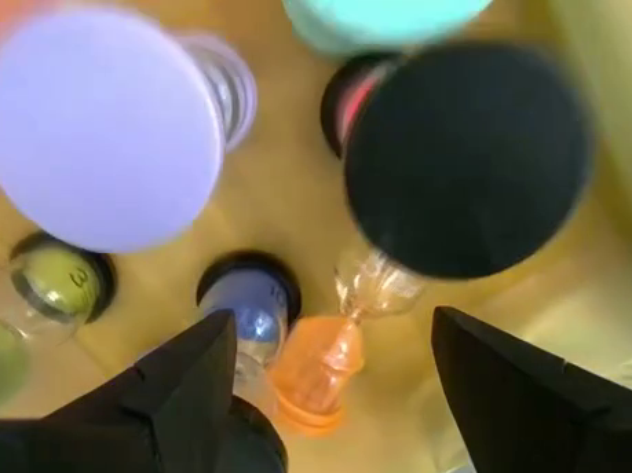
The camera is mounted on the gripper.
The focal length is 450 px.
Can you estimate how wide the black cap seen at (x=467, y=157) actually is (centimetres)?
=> around 4.3 cm
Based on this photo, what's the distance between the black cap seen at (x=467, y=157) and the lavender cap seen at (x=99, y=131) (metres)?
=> around 0.064 m
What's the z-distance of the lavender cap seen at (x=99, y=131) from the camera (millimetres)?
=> around 75 mm
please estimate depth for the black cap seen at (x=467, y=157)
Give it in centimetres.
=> around 7.9 cm
